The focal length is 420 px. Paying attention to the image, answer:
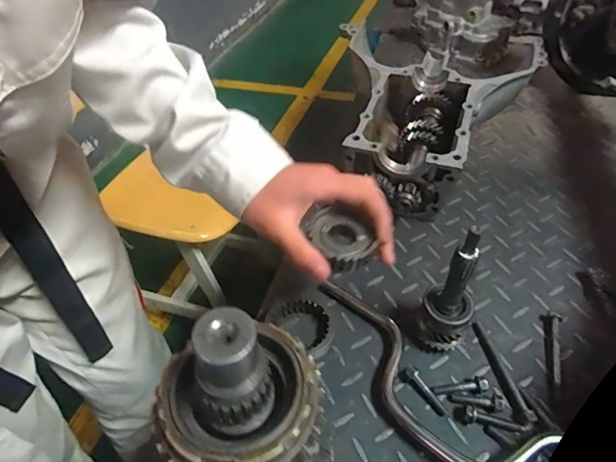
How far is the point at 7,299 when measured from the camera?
456 mm

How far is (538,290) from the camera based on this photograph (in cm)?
45.9

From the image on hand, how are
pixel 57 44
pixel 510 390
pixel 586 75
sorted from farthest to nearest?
pixel 586 75
pixel 510 390
pixel 57 44

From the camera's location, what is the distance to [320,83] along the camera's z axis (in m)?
2.320

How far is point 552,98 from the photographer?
74.8 centimetres

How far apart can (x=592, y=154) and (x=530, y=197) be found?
0.552 ft

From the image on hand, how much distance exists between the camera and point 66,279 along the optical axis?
1.519 ft

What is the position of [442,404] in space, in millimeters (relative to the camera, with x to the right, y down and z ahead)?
(121, 156, 379)

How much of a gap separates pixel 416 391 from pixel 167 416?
310 millimetres

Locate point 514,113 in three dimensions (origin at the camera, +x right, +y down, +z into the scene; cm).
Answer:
(34.9, -19.9, 71.7)

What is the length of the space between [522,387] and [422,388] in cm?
9.0

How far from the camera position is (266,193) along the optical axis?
1.121 ft

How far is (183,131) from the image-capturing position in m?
0.337

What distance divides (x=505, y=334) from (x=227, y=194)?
30.8 centimetres

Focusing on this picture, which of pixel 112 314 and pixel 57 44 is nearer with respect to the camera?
pixel 57 44

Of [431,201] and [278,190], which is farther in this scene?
[431,201]

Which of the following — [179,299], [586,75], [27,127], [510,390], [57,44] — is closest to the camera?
[57,44]

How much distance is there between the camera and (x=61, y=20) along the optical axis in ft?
0.693

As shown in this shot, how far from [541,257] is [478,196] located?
116 mm

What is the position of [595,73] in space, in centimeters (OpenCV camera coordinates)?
(48.6, -26.6, 71.6)

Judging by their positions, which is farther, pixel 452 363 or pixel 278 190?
pixel 452 363

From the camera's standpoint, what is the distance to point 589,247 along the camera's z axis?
1.640ft

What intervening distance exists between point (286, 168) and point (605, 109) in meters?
0.660
